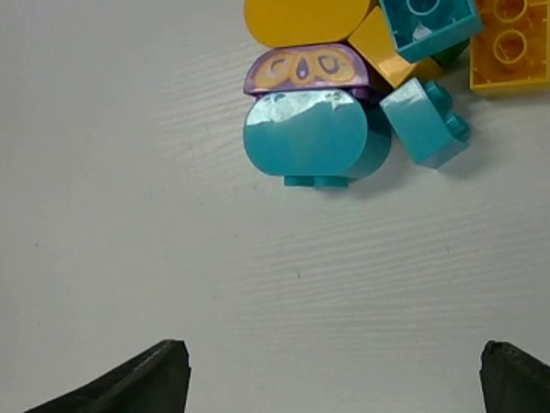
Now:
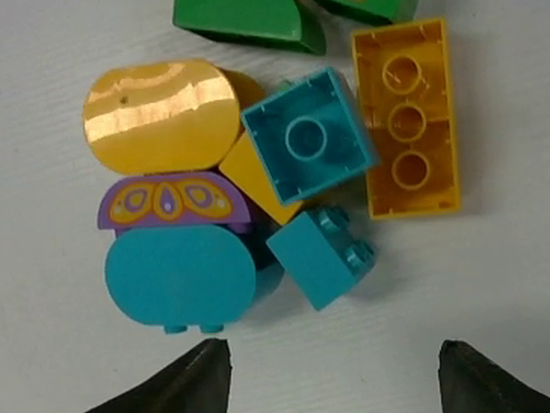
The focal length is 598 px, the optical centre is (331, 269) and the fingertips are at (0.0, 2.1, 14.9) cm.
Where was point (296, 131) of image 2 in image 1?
out of view
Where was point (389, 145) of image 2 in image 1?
[493, 24]
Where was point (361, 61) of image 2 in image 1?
out of view
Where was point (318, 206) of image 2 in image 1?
[427, 79]
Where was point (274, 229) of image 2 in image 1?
[387, 91]
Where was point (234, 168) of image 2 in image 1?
[361, 39]
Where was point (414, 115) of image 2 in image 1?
out of view
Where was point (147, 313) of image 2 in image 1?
[272, 165]
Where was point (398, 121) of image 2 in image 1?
[502, 4]
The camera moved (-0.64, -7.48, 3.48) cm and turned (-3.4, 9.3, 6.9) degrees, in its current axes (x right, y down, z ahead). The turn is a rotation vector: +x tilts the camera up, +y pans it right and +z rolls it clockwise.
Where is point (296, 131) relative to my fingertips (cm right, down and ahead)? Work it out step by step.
In image 1: out of view, so can't triangulate
Depth ≈ 18.0 cm
Right of the camera = (x - centre x) · depth / focal length = (296 - 331) · 18.0 / 598 = -1.1 cm
Down from the camera = (y - centre y) · depth / focal length = (131 - 269) · 18.0 / 598 = -4.2 cm
Offset = (right, down, depth) - fingertips = (-1.1, -4.2, 18.0) - (0.0, 2.1, 14.9) = (-1.1, -6.3, 3.1) cm
Between the fingers? no
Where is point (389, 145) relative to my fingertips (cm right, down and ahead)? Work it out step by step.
In image 1: (493, 24)
Lens distortion: small
With the camera's turn undone = (493, 24) rotated by (3.4, -9.3, -6.9) degrees = (363, -23)
Disparity in y = -23 - 145 = -168 px
Pixels from centre = -23 - 269 = -292 px
Depth = (focal length · move down - pixels from centre · move ahead) / disparity = (598 · (-7.48) - (-292) · 3.48) / (-168) = (-4473.04 - (-1016.16)) / (-168) = -3456.88 / (-168) = 20.6 cm
Right of the camera = (x - centre x) · depth / focal length = (389 - 331) · 20.6 / 598 = 2.0 cm
Down from the camera = (y - centre y) · depth / focal length = (145 - 269) · 20.6 / 598 = -4.3 cm
Offset = (right, down, depth) - fingertips = (2.0, -4.3, 20.6) - (0.0, 2.1, 14.9) = (2.0, -6.4, 5.7) cm
Between the fingers? no
